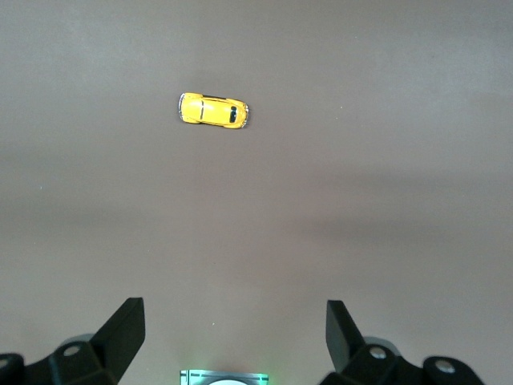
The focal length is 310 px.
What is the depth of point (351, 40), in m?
0.49
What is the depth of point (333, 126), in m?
0.53
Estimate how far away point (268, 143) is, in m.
0.54
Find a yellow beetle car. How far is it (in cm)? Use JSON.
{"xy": [198, 108], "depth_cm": 49.3}
